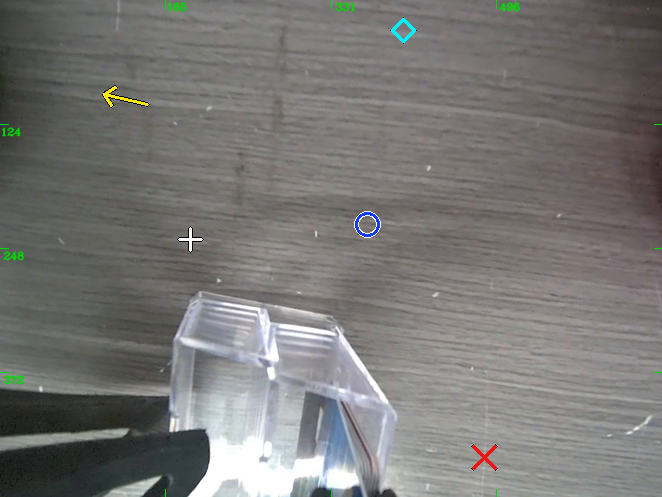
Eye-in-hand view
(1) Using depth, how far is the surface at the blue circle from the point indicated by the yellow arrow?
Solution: ~11.1 cm
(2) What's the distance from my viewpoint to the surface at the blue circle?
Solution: Depth: 15.3 cm.
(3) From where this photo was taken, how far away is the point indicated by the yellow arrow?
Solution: The point indicated by the yellow arrow sits about 16.2 cm away.
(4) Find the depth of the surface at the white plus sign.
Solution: 16.2 cm from the camera.
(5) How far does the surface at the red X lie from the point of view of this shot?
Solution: Close to 15.4 cm.
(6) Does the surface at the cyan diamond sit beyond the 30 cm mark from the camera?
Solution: Nope
